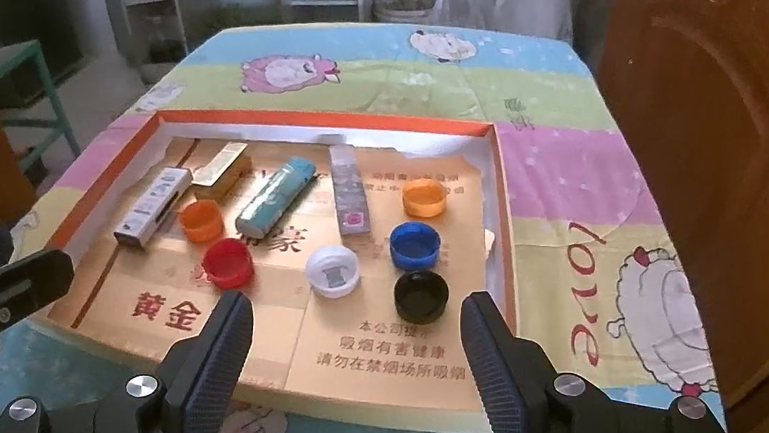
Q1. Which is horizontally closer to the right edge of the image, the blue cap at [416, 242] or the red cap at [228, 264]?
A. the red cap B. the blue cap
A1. B

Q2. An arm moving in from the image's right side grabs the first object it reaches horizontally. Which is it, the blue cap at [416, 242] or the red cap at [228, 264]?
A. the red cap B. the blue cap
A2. B

